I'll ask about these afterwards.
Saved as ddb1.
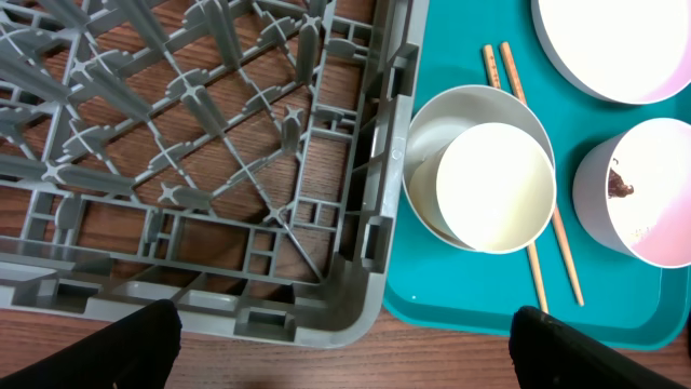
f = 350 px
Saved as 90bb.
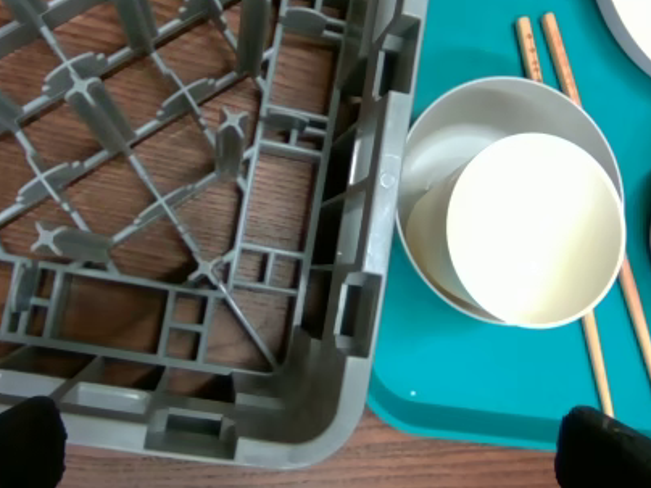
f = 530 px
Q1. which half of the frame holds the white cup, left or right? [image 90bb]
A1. right

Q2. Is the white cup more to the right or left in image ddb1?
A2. right

